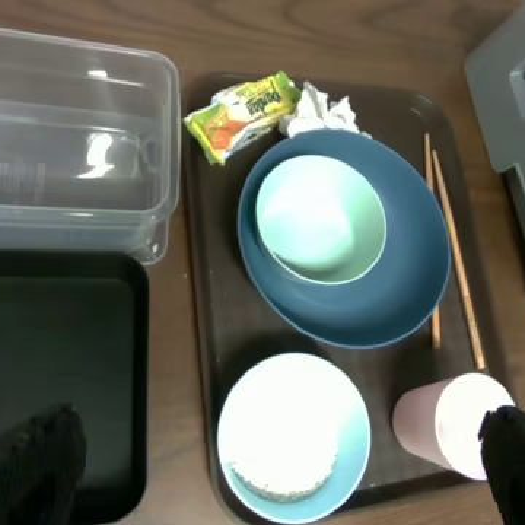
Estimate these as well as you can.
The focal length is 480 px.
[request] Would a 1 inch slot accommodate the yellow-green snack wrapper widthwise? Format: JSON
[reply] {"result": false}
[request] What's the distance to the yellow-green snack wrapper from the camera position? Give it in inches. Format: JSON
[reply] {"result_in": 17.9}
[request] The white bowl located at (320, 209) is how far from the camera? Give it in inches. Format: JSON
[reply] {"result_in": 17.8}
